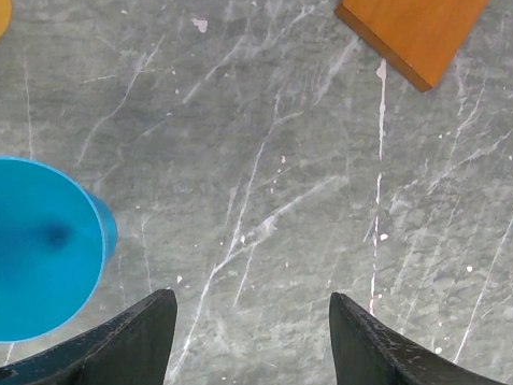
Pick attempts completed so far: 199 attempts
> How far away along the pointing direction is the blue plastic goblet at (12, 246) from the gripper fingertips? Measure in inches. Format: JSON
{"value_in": 3.3}
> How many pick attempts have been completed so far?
199 pick attempts have been completed so far.
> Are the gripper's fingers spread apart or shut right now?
The gripper is open, with a clear gap between its two fingers.
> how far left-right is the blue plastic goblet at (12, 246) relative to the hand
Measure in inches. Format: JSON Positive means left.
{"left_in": 6.4}
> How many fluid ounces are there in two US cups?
16 fluid ounces
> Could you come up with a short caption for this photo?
A robot gripper hovers over a grey marbled surface with a blue container and a brown block near the edges.
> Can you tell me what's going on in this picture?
Looking down on a grey surface with pale veins, you can see a round blue container on the left, a flat-sided brown object at the upper right, a bit of something yellow-orange in the top left corner, and two dark gripper fingers at the bottom.
